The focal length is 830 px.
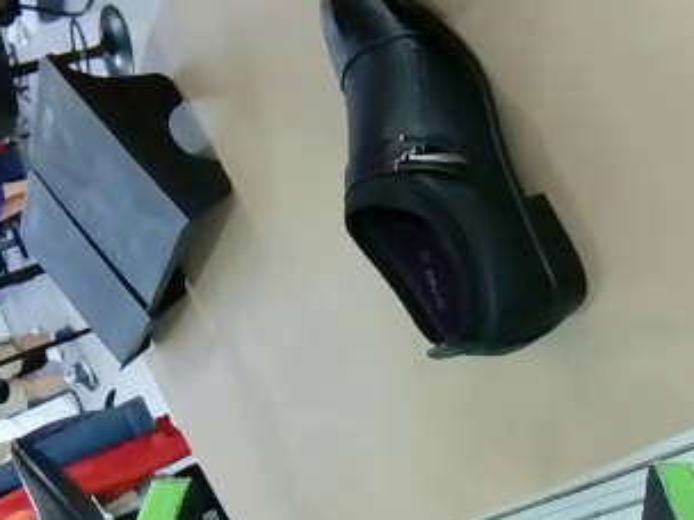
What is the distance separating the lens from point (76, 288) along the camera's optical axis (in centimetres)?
109.1

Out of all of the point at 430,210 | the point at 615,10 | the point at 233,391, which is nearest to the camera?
the point at 615,10

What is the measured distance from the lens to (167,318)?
3.629 ft

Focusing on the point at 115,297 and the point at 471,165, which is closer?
the point at 471,165

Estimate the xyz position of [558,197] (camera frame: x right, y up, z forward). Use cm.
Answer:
(12.6, 3.8, 48.5)

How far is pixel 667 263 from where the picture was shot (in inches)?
17.09

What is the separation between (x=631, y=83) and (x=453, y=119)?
0.358 feet

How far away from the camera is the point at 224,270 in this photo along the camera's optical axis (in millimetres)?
905

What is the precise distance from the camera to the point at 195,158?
82.5 cm

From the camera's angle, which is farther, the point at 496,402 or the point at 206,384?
the point at 206,384

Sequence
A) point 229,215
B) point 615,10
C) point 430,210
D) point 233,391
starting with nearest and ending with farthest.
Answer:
point 615,10 → point 430,210 → point 229,215 → point 233,391

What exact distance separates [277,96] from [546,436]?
360 mm

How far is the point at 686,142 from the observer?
400 millimetres

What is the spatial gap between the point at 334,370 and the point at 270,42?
12.10 inches

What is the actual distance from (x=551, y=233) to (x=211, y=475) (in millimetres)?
845

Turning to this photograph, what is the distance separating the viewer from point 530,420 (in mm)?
574

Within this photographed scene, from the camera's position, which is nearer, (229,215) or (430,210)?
(430,210)

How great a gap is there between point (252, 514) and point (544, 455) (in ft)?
2.066

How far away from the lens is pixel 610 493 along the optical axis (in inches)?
28.65

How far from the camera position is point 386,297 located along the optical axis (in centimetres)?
66.8

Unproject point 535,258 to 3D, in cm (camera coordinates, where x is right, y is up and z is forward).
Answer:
(10.7, 0.1, 46.5)

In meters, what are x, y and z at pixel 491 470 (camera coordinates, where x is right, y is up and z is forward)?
(0.112, -0.166, 0.630)

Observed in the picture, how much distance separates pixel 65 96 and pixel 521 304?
0.581 metres
